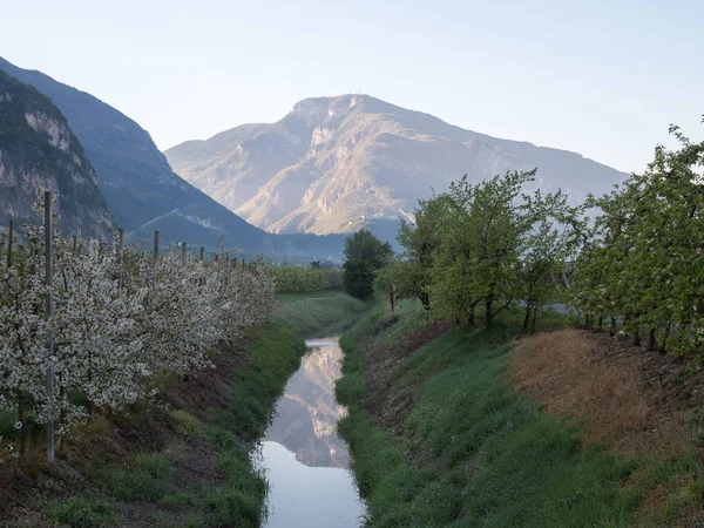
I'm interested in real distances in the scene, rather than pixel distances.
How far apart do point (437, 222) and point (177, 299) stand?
89.6ft

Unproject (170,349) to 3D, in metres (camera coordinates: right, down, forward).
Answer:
(-7.97, 3.74, 24.83)

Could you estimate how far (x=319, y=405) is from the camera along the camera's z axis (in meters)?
38.0

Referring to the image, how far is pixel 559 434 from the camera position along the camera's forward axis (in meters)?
15.8

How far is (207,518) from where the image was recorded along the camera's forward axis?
1670 centimetres

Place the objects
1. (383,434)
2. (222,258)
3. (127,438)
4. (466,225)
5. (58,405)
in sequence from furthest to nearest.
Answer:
(222,258), (466,225), (383,434), (127,438), (58,405)

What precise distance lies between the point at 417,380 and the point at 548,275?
922 cm

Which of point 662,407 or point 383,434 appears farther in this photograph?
point 383,434

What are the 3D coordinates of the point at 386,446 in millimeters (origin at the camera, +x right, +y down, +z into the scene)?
(1510, 7958, 24641)

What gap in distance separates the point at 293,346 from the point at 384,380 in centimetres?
2159

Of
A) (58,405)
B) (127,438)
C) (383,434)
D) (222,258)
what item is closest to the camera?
(58,405)

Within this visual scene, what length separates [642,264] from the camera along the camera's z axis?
14.6 meters

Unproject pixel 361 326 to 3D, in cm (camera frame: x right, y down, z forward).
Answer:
(122, 767, 6900)

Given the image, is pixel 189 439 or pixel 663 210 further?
pixel 189 439

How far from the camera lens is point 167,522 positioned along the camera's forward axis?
15.3 meters

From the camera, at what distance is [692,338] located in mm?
12578

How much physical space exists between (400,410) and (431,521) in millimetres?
12752

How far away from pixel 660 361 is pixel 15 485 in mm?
18713

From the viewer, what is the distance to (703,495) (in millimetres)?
10156

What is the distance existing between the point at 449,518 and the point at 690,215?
10843 millimetres

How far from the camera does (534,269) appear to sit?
30.3 meters

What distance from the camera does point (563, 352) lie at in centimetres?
2230

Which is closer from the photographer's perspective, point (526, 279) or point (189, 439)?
point (189, 439)
